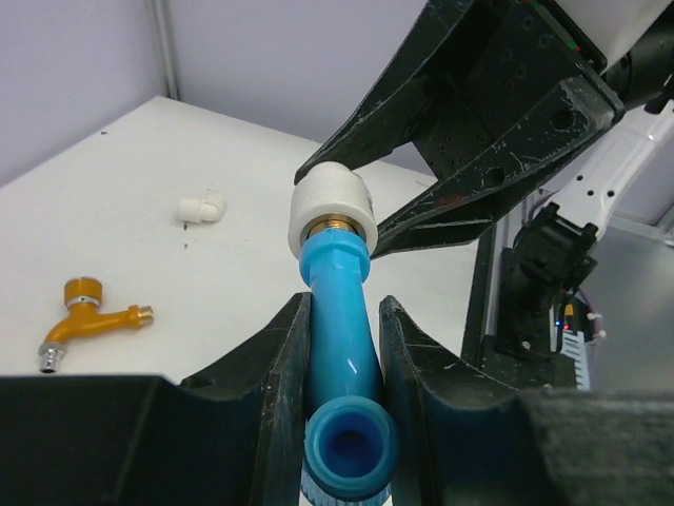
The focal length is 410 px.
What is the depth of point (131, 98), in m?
0.817
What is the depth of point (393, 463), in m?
0.091
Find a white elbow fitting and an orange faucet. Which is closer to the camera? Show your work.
White elbow fitting: pixel (209, 208), depth ≈ 59.5 cm
Orange faucet: pixel (82, 292), depth ≈ 46.0 cm
Depths: 46.0 < 59.5
Closer: orange faucet
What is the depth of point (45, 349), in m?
0.420
